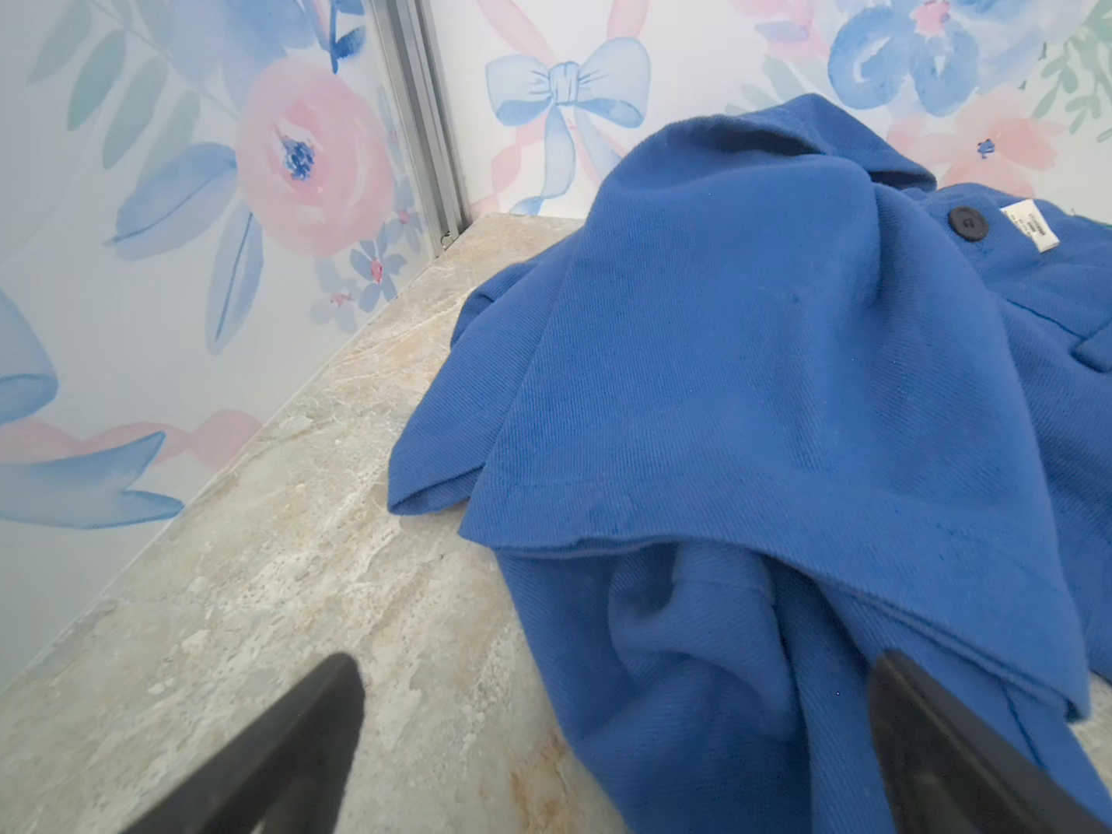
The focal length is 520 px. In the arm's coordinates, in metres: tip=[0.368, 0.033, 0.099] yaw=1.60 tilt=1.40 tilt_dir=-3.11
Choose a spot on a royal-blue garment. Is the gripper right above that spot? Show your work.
Royal-blue garment: pixel (806, 433)
Where the gripper would land: (626, 822)
Offset right in the picture ≈ 0.059 m
Offset up in the picture ≈ 0.072 m
Picture right, in the arm's axes = (cos(yaw), sin(yaw)) = (cos(1.60), sin(1.60)) = (-0.029, 1.000)
Picture up, in the arm's axes = (-sin(yaw), cos(yaw)) = (-1.000, -0.029)
Move = offset right × picture right + offset up × picture up = 0.059 × (-0.029, 1.000) + 0.072 × (-1.000, -0.029) = (-0.074, 0.057) m
New position = tip + move = (0.368, 0.033) + (-0.074, 0.057) = (0.294, 0.090) m
Distance to move = √((-0.074)² + 0.057²) = 0.093 m
Lined up (within 0.02 m)? 0.093 ≥ 0.02, so no
